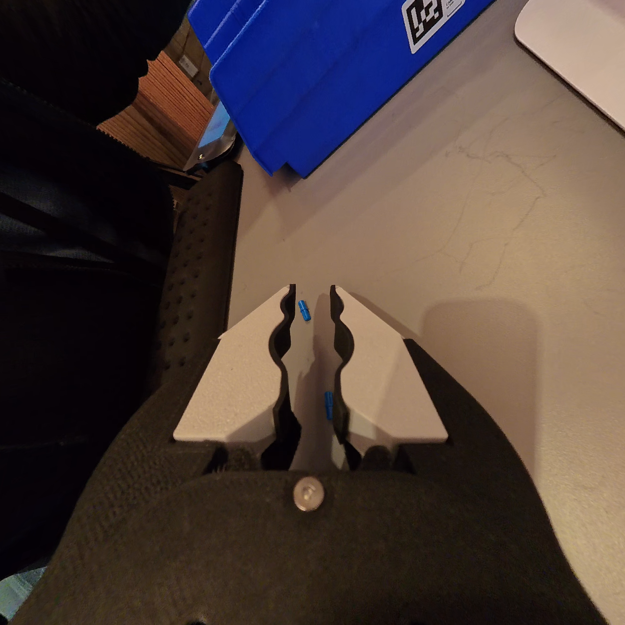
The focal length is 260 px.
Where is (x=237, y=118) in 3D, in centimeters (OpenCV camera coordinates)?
(-5.3, -13.7, 18.5)

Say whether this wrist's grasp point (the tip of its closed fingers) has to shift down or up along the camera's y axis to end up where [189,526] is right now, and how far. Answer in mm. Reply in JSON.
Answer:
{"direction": "down", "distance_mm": 52}

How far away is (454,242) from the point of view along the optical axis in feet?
0.484

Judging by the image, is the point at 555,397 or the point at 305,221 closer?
the point at 555,397

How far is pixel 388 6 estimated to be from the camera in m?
0.163

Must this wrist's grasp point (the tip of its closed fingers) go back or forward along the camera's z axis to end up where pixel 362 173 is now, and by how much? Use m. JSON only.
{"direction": "forward", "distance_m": 0.052}

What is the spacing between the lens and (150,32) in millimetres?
330

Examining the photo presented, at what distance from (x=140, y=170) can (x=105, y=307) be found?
6.68 inches

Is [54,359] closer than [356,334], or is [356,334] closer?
[356,334]

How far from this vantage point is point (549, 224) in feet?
0.409

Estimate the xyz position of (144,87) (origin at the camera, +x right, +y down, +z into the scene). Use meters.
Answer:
(-0.304, -0.406, 0.473)

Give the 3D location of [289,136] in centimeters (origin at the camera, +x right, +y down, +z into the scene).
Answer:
(-1.8, -14.0, 20.8)

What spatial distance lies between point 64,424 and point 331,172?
29.3cm

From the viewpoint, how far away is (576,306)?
0.362 feet

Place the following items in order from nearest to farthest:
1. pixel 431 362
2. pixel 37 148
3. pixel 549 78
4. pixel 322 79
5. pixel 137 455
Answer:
pixel 137 455 < pixel 431 362 < pixel 549 78 < pixel 322 79 < pixel 37 148

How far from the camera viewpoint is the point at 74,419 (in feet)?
0.677

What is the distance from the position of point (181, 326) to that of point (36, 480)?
0.145 metres

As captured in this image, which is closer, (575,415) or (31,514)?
(575,415)

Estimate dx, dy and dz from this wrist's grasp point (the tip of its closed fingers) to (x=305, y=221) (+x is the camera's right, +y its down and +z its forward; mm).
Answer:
(-7, -63, 72)

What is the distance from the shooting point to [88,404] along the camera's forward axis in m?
0.216

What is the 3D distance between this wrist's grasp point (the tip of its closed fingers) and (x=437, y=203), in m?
0.092

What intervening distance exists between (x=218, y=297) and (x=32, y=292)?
13.1 centimetres

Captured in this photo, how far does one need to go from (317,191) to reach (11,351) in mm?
254

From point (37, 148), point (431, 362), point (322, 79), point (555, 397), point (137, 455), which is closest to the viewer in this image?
point (137, 455)

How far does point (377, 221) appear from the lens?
0.182m

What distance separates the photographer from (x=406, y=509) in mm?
47

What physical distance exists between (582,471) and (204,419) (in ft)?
0.434
